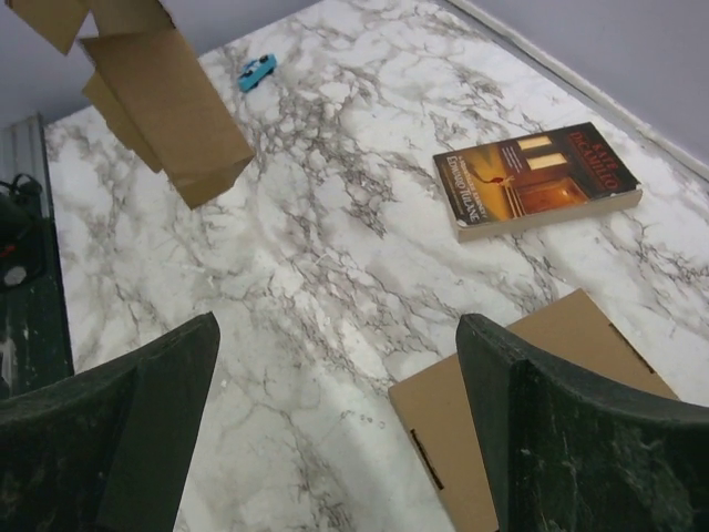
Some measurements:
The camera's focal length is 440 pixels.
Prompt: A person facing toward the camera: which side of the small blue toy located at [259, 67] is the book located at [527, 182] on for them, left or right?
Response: left

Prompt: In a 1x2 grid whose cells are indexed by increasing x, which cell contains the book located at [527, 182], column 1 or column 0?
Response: column 1

